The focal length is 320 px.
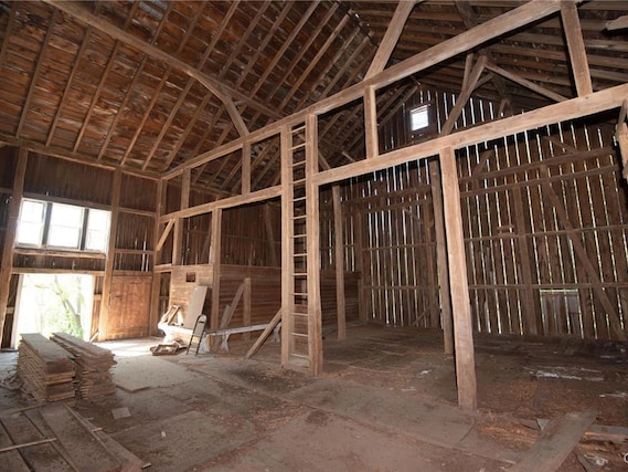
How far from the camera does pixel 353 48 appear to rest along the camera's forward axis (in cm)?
1000

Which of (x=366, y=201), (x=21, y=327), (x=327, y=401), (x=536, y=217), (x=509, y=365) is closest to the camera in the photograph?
(x=327, y=401)

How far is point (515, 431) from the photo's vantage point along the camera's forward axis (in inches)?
151

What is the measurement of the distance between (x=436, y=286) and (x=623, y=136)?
7.93 metres

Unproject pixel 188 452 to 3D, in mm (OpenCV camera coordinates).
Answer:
(-1353, 2322, 3402)

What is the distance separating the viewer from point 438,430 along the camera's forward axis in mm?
3885

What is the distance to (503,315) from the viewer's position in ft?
34.5

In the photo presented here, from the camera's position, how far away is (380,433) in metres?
3.86

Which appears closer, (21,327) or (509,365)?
(509,365)

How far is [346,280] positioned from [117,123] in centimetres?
961

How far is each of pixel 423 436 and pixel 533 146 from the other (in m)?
10.3

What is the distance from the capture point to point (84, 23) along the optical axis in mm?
7380

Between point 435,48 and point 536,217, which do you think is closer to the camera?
point 435,48

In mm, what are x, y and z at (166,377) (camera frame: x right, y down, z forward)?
(-2853, 2721, 6100)

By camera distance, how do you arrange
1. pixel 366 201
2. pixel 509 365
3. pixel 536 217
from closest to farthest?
pixel 509 365 → pixel 536 217 → pixel 366 201

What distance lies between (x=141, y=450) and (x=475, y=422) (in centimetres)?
399

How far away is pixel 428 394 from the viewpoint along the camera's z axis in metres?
5.12

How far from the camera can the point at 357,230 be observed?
47.0ft

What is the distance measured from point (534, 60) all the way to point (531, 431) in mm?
7815

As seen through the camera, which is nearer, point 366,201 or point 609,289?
point 609,289

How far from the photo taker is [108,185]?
425 inches

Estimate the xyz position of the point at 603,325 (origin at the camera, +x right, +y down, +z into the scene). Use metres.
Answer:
(8.10, 2.51, 9.04)

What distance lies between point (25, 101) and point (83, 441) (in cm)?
918
